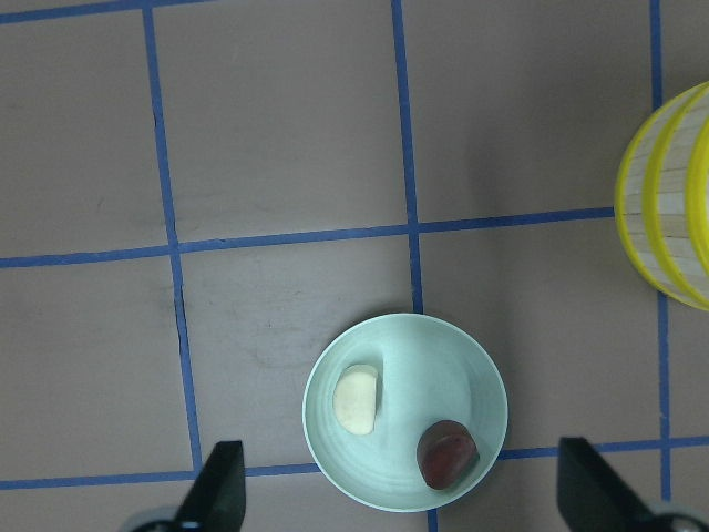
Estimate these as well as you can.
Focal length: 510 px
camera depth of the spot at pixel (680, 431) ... 51.8cm.
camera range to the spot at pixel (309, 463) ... 53.5cm.
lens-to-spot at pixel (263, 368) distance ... 52.7cm.
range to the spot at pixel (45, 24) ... 50.0cm.
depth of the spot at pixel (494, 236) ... 50.7cm.
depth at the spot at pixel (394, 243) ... 51.1cm.
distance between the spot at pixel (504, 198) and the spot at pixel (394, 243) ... 11.6cm.
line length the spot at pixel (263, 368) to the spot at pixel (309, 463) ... 11.2cm.
